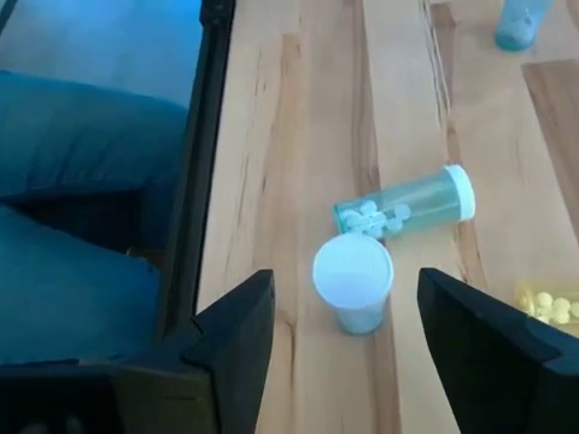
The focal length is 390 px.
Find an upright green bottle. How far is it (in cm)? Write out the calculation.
Pixel: (352, 281)
Edges: (312, 272), (388, 292)
Span in pixels = √((388 − 312)² + (292 − 272)²) = 79 px
Actual span ≈ 2.5 cm
Distance = focal length × actual span ÷ span in pixels = 390 × 2.5 ÷ 79 = 12.3 cm
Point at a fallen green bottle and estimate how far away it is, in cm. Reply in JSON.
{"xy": [407, 201], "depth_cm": 18.6}
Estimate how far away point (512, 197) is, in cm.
19.3
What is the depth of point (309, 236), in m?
0.200
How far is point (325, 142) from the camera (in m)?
0.224
